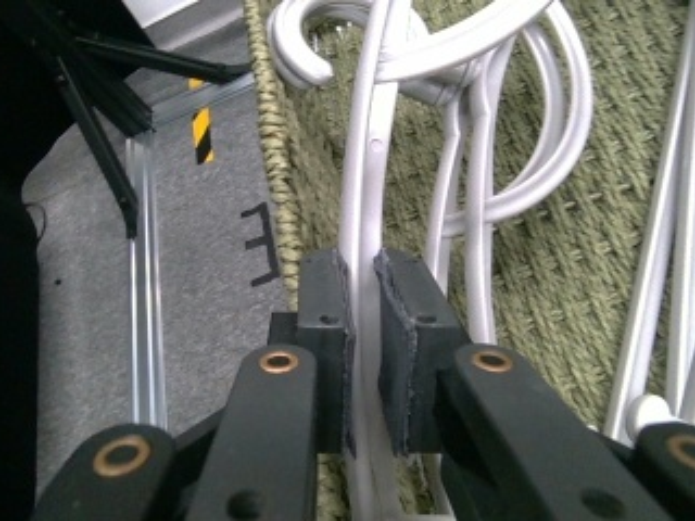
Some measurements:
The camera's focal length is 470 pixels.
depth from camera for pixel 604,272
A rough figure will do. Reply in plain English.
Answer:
From where the picture was taken, pixel 604,272 is about 21 cm away.
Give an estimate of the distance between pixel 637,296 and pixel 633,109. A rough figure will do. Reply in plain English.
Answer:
As the crow flies, pixel 637,296 to pixel 633,109 is 10 cm.
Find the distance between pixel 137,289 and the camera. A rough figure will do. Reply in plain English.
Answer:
Relative to the camera, pixel 137,289 sits at a depth of 105 cm.
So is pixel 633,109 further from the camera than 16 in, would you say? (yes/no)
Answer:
No.
